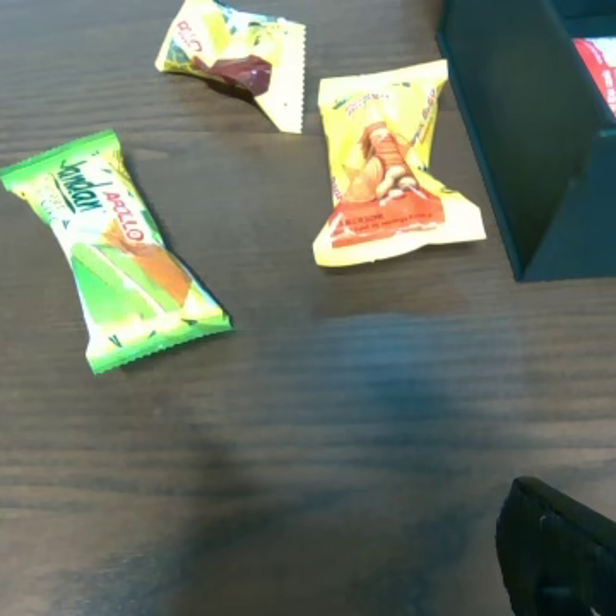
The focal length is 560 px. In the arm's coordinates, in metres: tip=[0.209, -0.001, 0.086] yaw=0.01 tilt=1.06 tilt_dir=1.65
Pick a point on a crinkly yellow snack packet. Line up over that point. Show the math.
Crinkly yellow snack packet: at (230, 45)
Going straight down, the gripper lands at: (272, 591)
Gap right in the image ≈ -0.012 m
Gap up in the image ≈ 0.253 m
Image right, in the arm's axes = (cos(yaw), sin(yaw)) = (cos(0.01), sin(0.01)) = (1.000, 0.010)
Image up, in the arm's axes = (-sin(yaw), cos(yaw)) = (-0.010, 1.000)
Move = gap right × image right + gap up × image up = -0.012 × (1.000, 0.010) + 0.253 × (-0.010, 1.000) = (-0.015, 0.253) m
Target = tip + move = (0.209, -0.001) + (-0.015, 0.253) = (0.194, 0.252) m
Distance to move = √((-0.015)² + 0.253²) = 0.253 m
Lined up before the move (within 0.02 m)? 0.253 ≥ 0.02, so no
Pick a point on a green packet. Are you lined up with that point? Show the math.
Green packet: at (151, 308)
Going straight down, the gripper lands at: (272, 591)
Gap right in the image ≈ -0.042 m
Gap up in the image ≈ 0.094 m
Image right, in the arm's axes = (cos(yaw), sin(yaw)) = (cos(0.01), sin(0.01)) = (1.000, 0.010)
Image up, in the arm's axes = (-sin(yaw), cos(yaw)) = (-0.010, 1.000)
Move = gap right × image right + gap up × image up = -0.042 × (1.000, 0.010) + 0.094 × (-0.010, 1.000) = (-0.043, 0.094) m
Target = tip + move = (0.209, -0.001) + (-0.043, 0.094) = (0.166, 0.093) m
Distance to move = √((-0.043)² + 0.094²) = 0.103 m
Lined up (within 0.02 m)? 0.103 ≥ 0.02, so no
